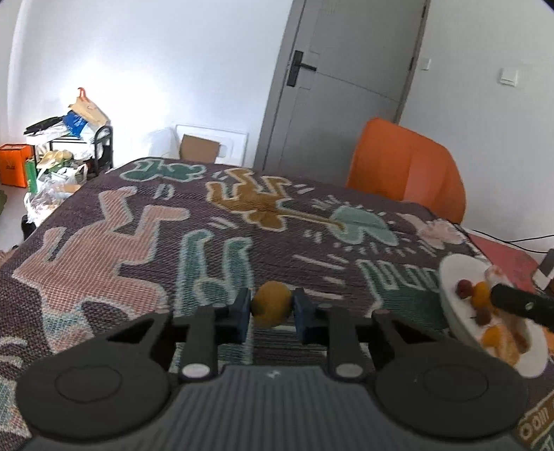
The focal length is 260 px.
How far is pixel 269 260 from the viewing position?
0.26 meters

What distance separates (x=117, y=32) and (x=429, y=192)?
192.6 cm

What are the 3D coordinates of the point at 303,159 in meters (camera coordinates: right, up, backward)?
(0.177, 0.432, -1.680)

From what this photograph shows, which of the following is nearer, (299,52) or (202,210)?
(202,210)

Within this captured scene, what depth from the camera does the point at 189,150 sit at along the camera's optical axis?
1.51 meters

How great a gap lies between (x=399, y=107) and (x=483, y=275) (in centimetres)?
160.3

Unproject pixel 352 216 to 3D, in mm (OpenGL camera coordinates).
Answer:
(114, 14, -383)

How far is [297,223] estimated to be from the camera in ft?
1.09

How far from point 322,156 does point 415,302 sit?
1.54 meters

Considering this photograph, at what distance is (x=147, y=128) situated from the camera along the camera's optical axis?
147.3cm

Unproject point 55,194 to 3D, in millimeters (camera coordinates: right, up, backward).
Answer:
(-1024, 154, -877)

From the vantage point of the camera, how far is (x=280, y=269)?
0.25 metres

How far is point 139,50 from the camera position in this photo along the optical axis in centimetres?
119.1

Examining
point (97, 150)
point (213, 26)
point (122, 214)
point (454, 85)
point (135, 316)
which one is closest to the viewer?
point (135, 316)

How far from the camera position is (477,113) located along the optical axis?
2.898 feet

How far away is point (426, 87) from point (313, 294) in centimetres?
164.7

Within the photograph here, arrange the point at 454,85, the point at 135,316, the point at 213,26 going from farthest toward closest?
the point at 213,26 > the point at 454,85 > the point at 135,316

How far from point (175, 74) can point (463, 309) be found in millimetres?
1705

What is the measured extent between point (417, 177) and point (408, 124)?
3.137 ft

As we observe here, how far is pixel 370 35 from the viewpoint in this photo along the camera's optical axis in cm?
125.6

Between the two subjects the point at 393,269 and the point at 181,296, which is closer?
the point at 181,296

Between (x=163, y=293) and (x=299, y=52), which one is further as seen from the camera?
(x=299, y=52)

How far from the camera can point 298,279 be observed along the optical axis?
0.25 meters
